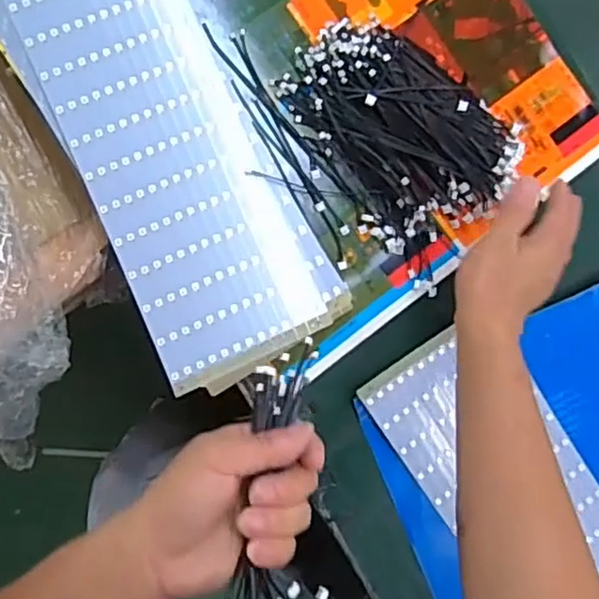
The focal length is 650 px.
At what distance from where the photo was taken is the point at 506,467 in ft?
1.400

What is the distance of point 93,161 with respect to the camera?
19.11 inches

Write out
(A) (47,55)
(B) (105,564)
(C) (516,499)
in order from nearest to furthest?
(B) (105,564) < (C) (516,499) < (A) (47,55)

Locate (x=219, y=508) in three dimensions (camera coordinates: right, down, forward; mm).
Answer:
(-44, 109, 361)

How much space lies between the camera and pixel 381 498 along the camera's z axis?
1.854 feet

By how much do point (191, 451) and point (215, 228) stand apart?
0.623ft

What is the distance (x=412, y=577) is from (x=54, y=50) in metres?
0.512

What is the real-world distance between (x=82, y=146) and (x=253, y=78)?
0.482 feet

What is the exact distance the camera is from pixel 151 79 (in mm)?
485

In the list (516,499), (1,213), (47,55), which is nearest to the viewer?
(516,499)

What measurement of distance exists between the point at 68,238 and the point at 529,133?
1.398ft

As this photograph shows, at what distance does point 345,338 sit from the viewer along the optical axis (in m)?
0.549

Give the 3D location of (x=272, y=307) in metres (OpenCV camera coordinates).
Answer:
(-0.022, 0.004, 0.504)

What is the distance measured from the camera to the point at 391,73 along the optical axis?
50.6 cm

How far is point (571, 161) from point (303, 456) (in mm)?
361

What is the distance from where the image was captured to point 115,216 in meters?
0.493

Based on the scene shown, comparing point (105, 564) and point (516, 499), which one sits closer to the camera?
point (105, 564)

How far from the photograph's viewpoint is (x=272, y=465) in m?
0.369

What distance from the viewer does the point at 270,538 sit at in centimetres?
36.1

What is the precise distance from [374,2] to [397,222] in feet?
0.610

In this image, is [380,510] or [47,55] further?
[380,510]

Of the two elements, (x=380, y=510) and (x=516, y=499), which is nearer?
(x=516, y=499)

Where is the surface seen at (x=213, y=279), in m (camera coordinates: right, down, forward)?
(-0.068, -0.018, 0.504)
